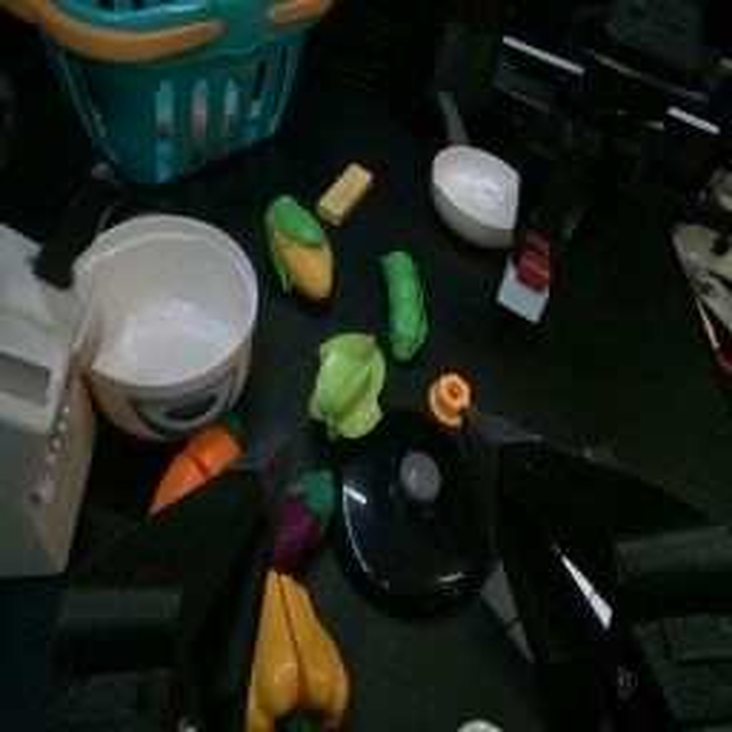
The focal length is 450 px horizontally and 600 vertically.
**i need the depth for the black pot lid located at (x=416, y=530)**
Approximately 0.279 meters.

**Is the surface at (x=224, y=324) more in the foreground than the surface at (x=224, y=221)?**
Yes.

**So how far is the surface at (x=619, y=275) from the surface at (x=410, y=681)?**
Approximately 0.419 meters.

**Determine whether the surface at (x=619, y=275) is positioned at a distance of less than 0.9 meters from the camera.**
Yes.

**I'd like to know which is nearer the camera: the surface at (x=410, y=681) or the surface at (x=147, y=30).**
The surface at (x=410, y=681).

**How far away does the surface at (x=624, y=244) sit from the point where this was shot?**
Approximately 0.541 meters.

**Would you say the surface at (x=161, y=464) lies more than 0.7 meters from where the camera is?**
No.

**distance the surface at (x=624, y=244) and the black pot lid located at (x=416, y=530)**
Approximately 0.429 meters.

